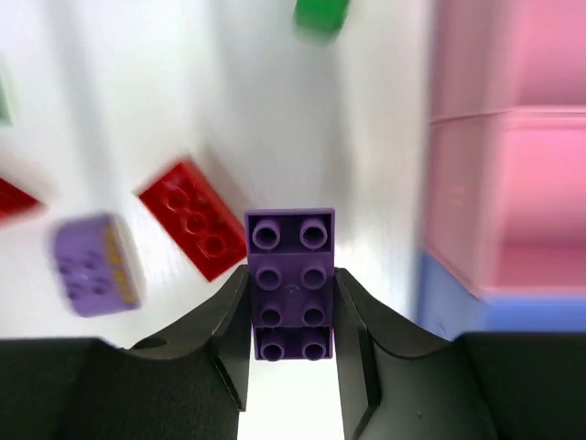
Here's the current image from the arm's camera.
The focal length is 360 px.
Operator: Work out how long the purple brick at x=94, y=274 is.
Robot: approx. 6 centimeters
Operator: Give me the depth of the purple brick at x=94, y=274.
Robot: approx. 21 centimeters
